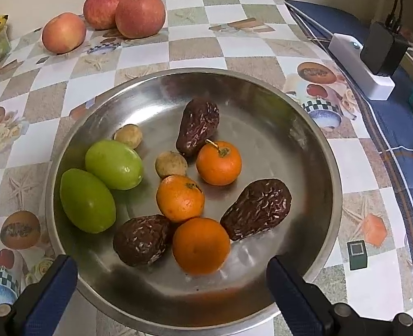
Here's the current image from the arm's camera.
### What's the extra depth of point [180, 189] beyond point [201, 323]?
4.4 centimetres.

### From where this photo was taken, how far away is point [100, 183]?
18.1 centimetres.

### Tell me by how much point [49, 43] is farther from the camera than point [127, 232].
14.3 centimetres.

### The metal bowl at pixel [315, 135] or the white power strip at pixel [358, 66], farther from camera?
The white power strip.

### Find the depth of point [49, 49].
32.2 centimetres.

### Camera-to-point [239, 174] range?
20.4 centimetres.

### Tell me how far it is between the white power strip at pixel [358, 66] and the metal bowl at pixel [315, 135].
18.6 centimetres.

